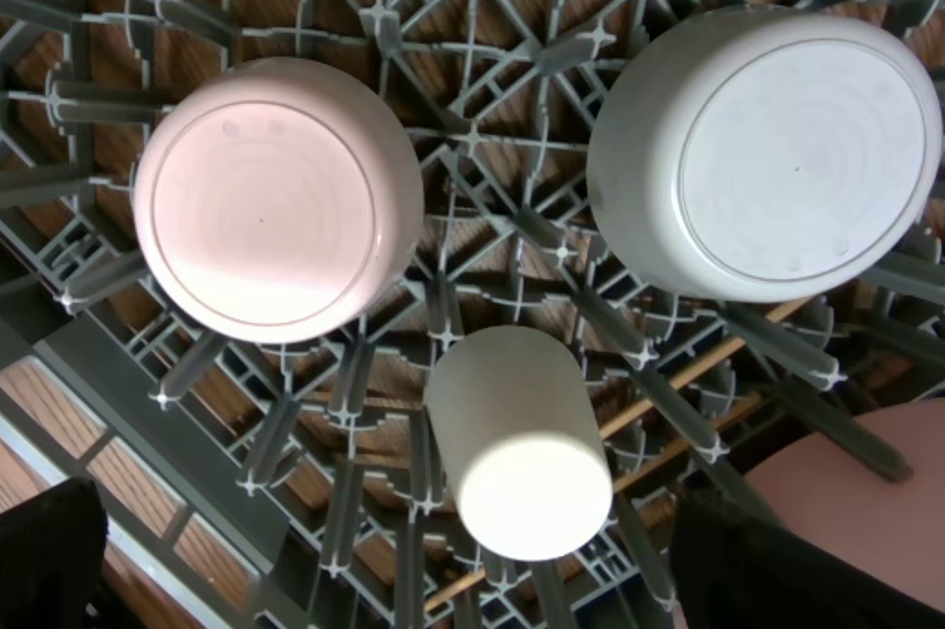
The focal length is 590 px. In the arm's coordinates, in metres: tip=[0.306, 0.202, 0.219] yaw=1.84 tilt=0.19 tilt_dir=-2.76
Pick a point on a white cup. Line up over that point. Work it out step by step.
White cup: pixel (511, 416)
Where the gripper would land: (396, 292)
Gap right in the image: about 0.043 m
Gap up in the image: about -0.040 m
Image right, in the arm's axes = (cos(yaw), sin(yaw)) = (cos(1.84), sin(1.84)) = (-0.266, 0.964)
Image up, in the arm's axes = (-sin(yaw), cos(yaw)) = (-0.964, -0.266)
Move = gap right * image right + gap up * image up = 0.043 * (-0.266, 0.964) + (-0.040) * (-0.964, -0.266) = (0.027, 0.052) m
New position = tip + move = (0.306, 0.202) + (0.027, 0.052) = (0.333, 0.254) m
Length of the move = sqrt(0.027^2 + 0.052^2) = 0.059 m
Lined up to begin with (within 0.02 m)? 0.059 >= 0.02, so no
